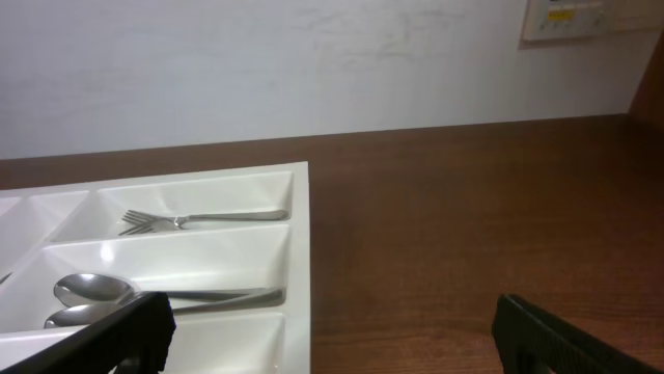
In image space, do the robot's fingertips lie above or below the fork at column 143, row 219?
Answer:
Below
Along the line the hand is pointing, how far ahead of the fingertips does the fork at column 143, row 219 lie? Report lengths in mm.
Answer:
About 284 mm
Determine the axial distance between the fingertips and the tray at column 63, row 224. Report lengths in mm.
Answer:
About 236 mm
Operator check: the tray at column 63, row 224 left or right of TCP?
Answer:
Left
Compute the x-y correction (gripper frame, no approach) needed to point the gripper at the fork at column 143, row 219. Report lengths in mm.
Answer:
230 mm to the left; 138 mm down
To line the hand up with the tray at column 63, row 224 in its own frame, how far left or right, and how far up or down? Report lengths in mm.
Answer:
288 mm to the left; 117 mm down
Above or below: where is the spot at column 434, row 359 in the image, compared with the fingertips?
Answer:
Below
